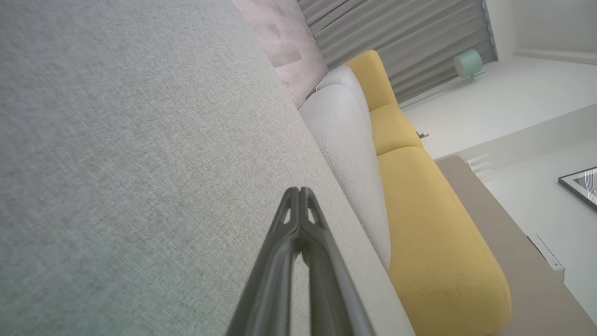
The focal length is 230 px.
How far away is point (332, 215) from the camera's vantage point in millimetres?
331

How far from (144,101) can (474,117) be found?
2.62 metres

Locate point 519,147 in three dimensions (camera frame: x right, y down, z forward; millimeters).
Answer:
(1647, -225, 1622)

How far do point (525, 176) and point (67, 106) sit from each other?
7.414 ft

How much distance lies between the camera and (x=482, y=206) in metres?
1.25

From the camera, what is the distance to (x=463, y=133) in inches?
75.14

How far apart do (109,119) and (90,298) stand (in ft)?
0.29

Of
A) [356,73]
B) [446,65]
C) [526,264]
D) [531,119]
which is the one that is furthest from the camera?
[446,65]

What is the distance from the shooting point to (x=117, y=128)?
0.398ft

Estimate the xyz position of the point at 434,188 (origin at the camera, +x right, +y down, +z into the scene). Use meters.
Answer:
(0.684, 0.051, 1.127)

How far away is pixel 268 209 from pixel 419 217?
0.99 meters

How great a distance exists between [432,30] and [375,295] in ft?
11.95

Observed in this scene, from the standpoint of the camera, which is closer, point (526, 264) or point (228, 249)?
point (228, 249)

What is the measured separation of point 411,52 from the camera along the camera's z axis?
10.026ft

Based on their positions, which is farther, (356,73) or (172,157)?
(356,73)

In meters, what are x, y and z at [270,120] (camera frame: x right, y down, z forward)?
(-0.033, -0.069, 0.272)

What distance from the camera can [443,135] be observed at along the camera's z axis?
6.738 ft

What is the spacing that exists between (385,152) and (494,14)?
2665 millimetres

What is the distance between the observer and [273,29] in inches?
65.76

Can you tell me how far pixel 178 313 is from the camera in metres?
0.12

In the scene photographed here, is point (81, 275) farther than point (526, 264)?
No

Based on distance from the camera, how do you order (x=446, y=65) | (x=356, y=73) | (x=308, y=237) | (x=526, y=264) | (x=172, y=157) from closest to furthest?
1. (x=308, y=237)
2. (x=172, y=157)
3. (x=526, y=264)
4. (x=356, y=73)
5. (x=446, y=65)

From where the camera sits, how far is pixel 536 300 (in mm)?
783
